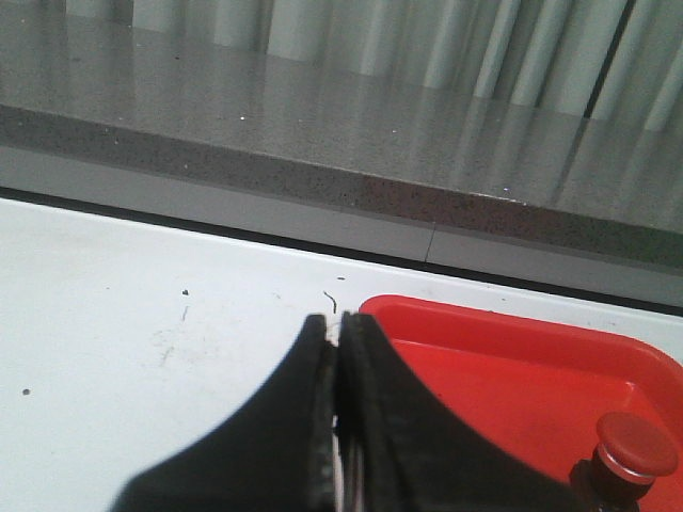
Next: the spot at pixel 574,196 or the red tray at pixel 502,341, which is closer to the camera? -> The red tray at pixel 502,341.
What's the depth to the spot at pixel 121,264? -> 473 mm.
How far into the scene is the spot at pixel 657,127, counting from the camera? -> 1151 mm.
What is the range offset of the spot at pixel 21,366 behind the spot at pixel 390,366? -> 245 mm.
